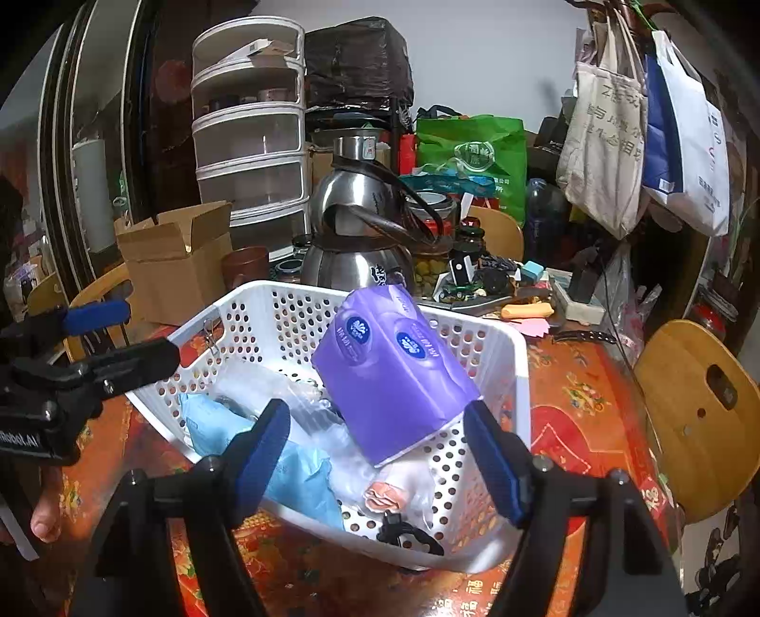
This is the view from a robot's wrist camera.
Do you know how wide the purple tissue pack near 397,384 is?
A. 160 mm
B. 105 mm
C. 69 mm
B
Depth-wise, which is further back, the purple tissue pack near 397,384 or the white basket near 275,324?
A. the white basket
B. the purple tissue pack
A
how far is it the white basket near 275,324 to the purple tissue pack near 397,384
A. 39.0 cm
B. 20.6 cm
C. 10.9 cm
B
